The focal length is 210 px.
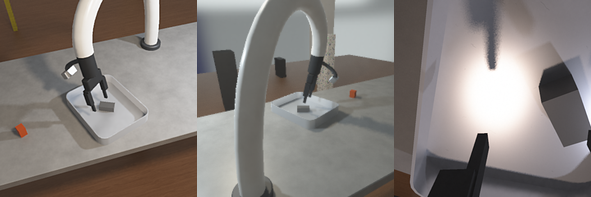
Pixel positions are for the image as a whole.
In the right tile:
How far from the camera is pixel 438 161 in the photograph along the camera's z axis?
0.743 ft

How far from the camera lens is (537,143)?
20.0 cm

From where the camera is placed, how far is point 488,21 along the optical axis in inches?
5.24

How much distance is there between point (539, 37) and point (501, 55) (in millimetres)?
29

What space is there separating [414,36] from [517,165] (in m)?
0.159

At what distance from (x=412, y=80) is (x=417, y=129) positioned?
1.68 inches

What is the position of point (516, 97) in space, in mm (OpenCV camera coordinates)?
(20, -1, 168)

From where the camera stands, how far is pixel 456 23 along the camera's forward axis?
0.136m

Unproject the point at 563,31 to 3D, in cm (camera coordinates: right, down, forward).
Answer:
(4.7, -4.5, 13.2)

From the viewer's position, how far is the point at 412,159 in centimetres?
16.9

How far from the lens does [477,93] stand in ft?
0.553

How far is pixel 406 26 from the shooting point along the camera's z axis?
14.4 centimetres

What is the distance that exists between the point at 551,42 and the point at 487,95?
65 mm

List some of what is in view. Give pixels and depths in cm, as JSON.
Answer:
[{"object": "block", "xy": [565, 110], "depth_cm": 14.5}, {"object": "tray", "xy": [536, 49], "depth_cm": 14.1}]

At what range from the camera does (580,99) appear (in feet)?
0.454
